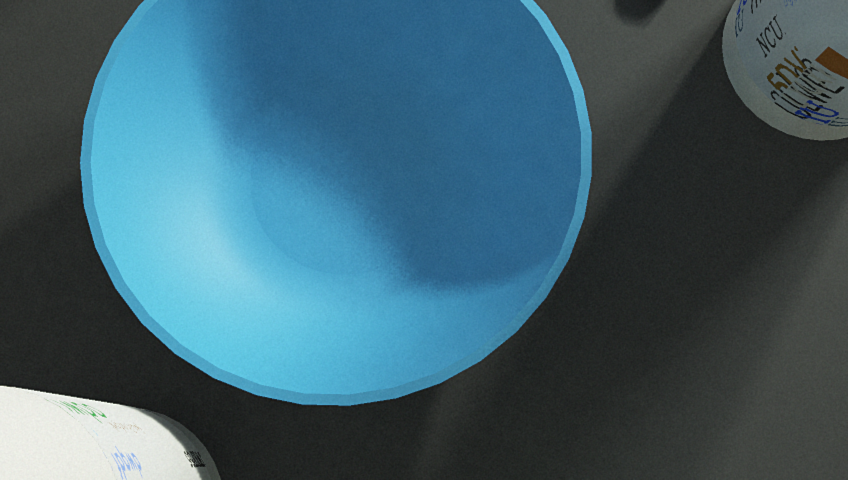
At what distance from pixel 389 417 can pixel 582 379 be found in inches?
2.42

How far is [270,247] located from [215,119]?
0.04 metres

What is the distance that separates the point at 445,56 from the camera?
1.092 ft

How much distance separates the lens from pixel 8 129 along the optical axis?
0.34 meters

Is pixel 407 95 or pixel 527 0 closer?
pixel 527 0

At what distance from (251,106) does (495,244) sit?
9.2 centimetres

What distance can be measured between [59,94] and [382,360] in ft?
0.47

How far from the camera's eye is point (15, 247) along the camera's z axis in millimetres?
333

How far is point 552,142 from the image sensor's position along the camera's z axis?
311 mm

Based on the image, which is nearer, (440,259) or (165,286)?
(165,286)

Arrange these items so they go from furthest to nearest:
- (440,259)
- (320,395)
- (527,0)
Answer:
1. (440,259)
2. (527,0)
3. (320,395)

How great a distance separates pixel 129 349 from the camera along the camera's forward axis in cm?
32.6

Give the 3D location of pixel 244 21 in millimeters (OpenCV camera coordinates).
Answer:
(-57, -69, 328)

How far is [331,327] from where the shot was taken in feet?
1.04

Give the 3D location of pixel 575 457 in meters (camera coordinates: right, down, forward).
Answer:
(0.047, 0.067, 0.320)

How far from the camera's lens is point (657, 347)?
0.33m

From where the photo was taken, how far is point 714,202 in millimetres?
336

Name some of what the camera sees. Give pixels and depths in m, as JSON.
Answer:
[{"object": "bowl", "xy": [335, 185], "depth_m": 0.333}]
